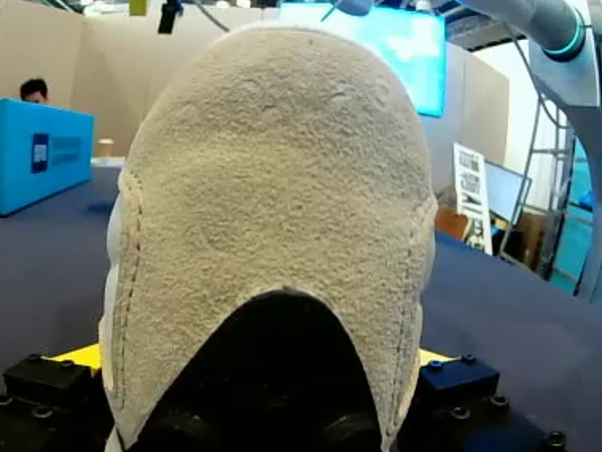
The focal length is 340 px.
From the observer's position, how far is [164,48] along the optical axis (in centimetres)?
207.8

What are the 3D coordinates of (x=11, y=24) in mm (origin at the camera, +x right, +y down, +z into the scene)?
(-1964, -1424, 1367)

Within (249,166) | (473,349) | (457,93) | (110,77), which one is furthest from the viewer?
(457,93)

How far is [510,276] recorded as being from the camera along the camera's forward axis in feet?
1.144

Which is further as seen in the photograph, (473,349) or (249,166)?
(473,349)

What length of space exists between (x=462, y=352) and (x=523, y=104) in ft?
10.982

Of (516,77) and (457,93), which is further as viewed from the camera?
(516,77)

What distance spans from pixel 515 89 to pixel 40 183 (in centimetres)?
357.4

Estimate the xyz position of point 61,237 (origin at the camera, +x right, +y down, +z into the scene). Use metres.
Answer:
(-0.229, 0.014, 0.265)

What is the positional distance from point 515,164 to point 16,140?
11.125ft

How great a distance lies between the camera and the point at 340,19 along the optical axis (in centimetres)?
177.8

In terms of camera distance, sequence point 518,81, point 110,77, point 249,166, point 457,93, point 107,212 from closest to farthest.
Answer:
point 249,166 < point 107,212 < point 110,77 < point 457,93 < point 518,81

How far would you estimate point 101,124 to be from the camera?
2164 mm

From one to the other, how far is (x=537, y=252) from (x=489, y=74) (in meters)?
1.579

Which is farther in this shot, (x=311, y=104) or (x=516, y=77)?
(x=516, y=77)

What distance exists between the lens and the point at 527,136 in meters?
2.524

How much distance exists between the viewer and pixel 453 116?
91.60 inches

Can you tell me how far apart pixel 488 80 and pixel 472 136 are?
1.928 ft

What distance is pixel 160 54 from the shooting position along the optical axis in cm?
208.5

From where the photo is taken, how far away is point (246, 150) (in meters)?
0.057

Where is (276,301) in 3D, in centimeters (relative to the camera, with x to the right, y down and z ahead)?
(-0.4, 1.2, 5.3)

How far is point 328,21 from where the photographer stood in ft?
5.868

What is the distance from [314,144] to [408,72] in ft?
6.752
